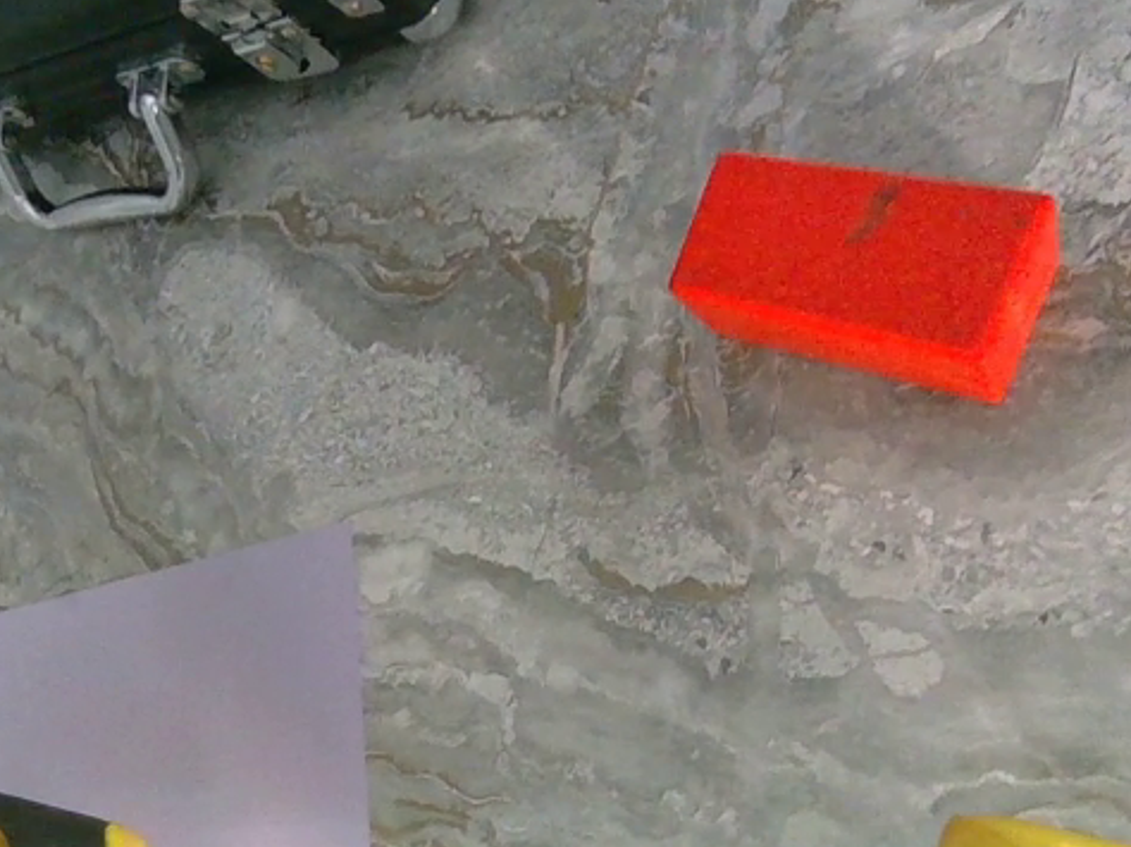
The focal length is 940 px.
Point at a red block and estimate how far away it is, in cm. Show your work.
Location: (867, 273)
Edge pixels: (841, 362), (889, 172)
Size in pixels = √((889 - 841)² + (362 - 172)²) = 196 px
True size ≈ 3.5 cm
Depth = focal length · true size / size in pixels = 940 · 3.5 / 196 = 16.8 cm
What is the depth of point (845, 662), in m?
0.182
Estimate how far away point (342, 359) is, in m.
0.270
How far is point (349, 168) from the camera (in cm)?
28.1
